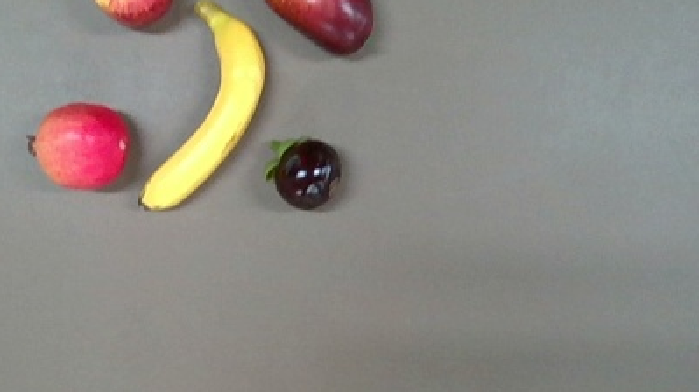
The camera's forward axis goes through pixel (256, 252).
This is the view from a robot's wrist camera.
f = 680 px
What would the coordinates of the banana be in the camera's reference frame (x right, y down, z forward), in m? [-0.044, -0.089, 0.590]
